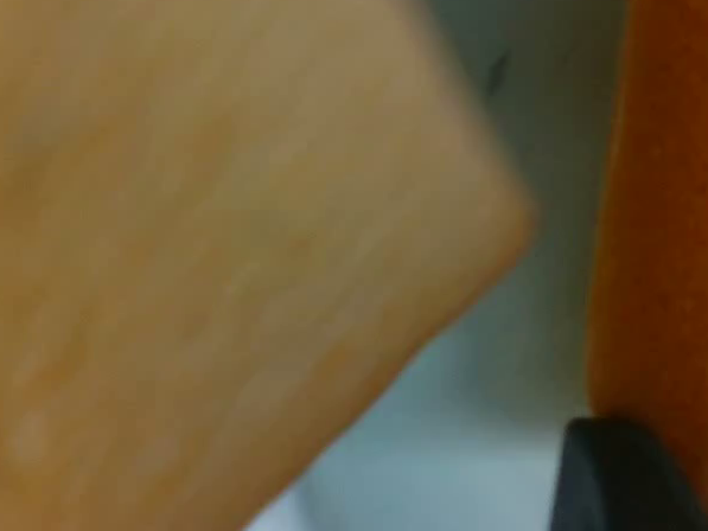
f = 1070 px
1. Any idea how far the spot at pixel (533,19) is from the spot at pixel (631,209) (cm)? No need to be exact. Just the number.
3
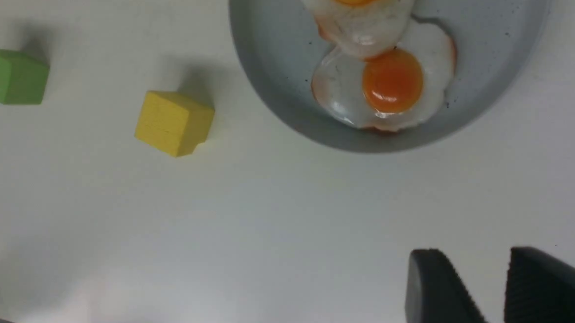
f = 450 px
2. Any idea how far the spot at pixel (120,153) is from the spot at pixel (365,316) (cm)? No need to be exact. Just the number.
23
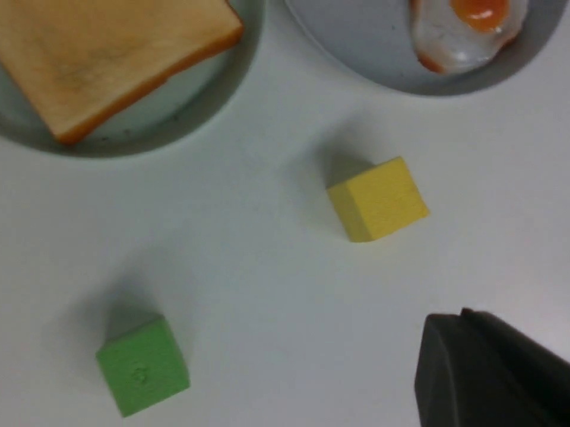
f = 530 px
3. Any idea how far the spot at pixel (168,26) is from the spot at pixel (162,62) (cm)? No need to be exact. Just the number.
2
